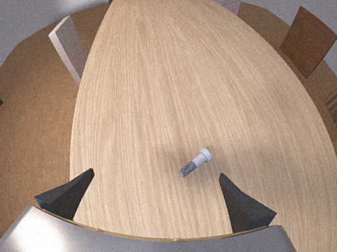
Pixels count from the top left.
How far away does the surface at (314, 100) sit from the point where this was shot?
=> Maybe 47.3 inches.
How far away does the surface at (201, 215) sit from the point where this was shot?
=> Maybe 5.9 inches.
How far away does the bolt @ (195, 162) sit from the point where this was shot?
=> Maybe 6.5 inches.
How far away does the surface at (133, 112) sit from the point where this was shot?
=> Maybe 8.4 inches.
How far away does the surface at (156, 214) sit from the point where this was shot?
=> Maybe 6.0 inches.
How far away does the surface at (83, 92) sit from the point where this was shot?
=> Maybe 9.2 inches.
